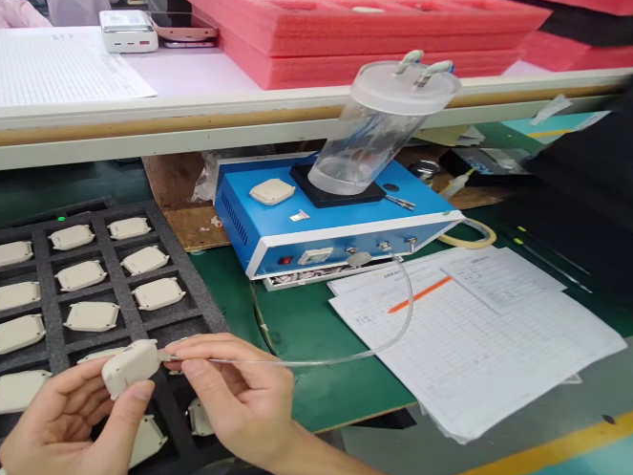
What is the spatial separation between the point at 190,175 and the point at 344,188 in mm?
294

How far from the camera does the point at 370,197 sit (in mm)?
409

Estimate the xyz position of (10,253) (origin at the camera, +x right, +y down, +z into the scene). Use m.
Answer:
(-0.344, 0.026, 0.264)

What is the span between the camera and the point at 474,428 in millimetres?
391

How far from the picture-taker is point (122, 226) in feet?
1.108

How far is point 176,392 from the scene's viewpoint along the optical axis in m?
0.245

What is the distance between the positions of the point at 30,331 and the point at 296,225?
0.304 meters

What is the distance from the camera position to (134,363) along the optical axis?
193mm

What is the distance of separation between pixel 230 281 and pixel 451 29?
434 mm

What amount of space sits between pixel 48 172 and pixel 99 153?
38.5 cm

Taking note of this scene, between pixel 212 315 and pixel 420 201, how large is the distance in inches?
11.95

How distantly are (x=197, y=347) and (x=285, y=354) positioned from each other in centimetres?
17.9

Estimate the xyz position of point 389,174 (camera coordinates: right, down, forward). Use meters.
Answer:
(0.087, -0.108, 0.459)

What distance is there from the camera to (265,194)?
0.349 m

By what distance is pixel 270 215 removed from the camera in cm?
35.0

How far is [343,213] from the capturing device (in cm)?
38.6

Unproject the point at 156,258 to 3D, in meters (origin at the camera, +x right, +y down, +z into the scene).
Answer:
(-0.178, 0.033, 0.320)

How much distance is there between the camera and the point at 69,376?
0.163 meters
